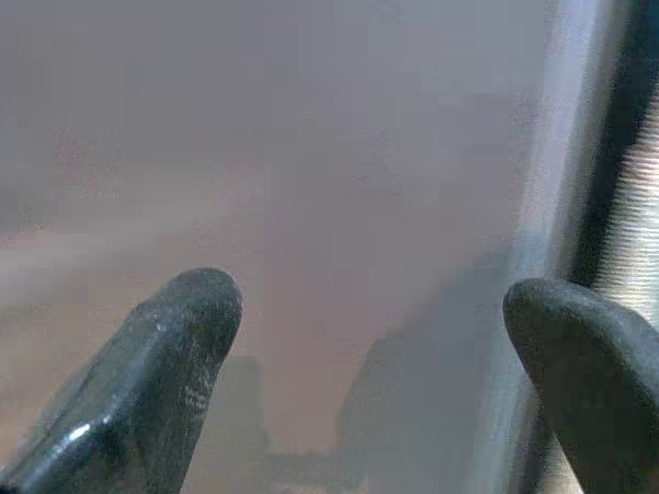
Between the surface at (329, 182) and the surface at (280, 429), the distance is 13cm.
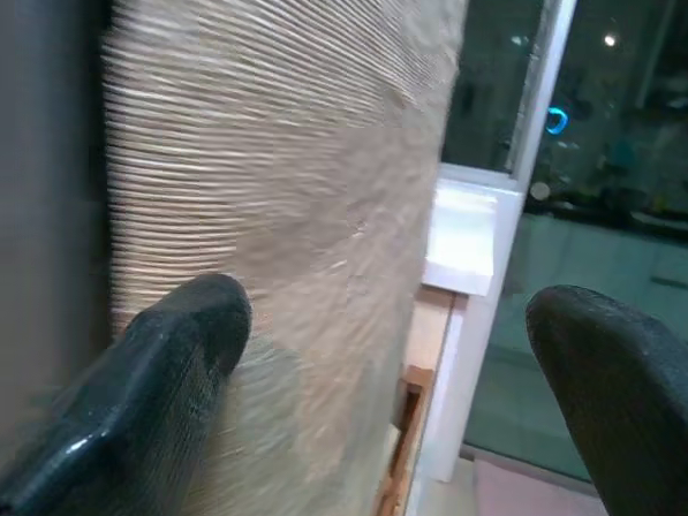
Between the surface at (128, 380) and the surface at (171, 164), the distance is 5cm.
